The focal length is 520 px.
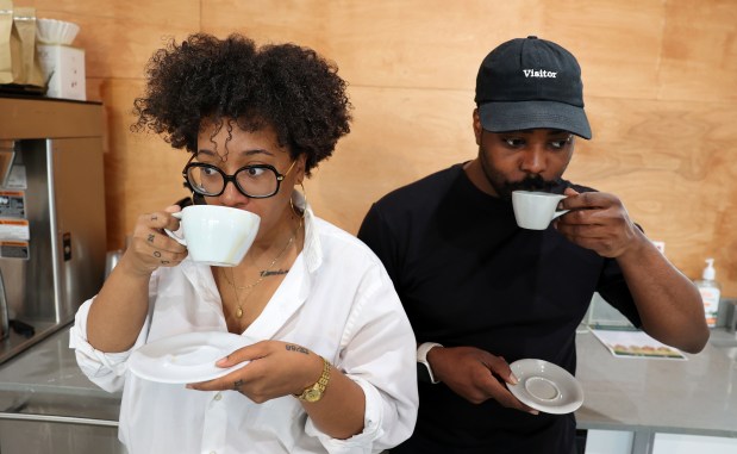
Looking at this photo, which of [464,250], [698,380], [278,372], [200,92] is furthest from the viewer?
[698,380]

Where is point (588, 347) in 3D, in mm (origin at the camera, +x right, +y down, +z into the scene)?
(750, 409, 1771)

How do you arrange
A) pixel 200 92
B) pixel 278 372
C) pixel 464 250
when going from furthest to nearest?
pixel 464 250 → pixel 200 92 → pixel 278 372

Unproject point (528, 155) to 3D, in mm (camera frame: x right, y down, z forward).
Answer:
(334, -149, 1089)

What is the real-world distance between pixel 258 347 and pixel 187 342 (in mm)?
165

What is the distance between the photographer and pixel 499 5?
176 cm

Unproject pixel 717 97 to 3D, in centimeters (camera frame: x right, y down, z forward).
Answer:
(123, -46, 184)

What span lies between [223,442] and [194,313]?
0.25 m

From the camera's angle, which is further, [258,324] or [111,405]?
[111,405]

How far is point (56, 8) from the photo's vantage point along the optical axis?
1817 millimetres

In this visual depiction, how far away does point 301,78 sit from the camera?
1.01 metres

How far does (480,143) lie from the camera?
118 centimetres

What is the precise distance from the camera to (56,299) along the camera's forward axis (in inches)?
66.6

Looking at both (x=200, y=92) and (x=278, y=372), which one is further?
(x=200, y=92)

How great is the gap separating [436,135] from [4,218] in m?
1.43

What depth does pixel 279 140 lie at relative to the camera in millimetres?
953

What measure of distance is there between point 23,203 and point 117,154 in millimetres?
372

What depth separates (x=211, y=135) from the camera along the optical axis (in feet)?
3.08

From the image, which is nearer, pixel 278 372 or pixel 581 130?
pixel 278 372

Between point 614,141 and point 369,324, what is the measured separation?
1.31 metres

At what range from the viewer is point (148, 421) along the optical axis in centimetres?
100

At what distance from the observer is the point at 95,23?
5.97 feet

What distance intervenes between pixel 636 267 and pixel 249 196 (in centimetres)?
79
